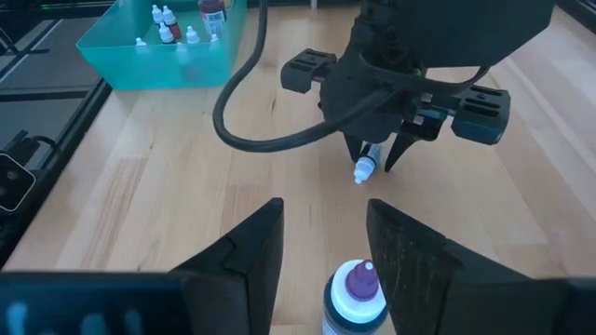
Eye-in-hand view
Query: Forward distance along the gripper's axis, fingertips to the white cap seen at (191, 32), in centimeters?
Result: Approx. 36.8 cm.
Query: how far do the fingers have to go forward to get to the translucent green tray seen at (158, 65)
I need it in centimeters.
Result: Approx. 31.0 cm.
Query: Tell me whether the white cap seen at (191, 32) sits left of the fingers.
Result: Yes.
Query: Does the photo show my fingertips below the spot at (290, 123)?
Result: Yes.
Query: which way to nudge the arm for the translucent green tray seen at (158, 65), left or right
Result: Left.
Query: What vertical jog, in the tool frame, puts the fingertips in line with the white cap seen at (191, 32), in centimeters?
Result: 8.3 cm up.
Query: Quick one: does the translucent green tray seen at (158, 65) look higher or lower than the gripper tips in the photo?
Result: Higher.
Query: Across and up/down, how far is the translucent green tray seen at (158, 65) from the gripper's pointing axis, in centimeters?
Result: 18.8 cm to the left, 4.1 cm up.
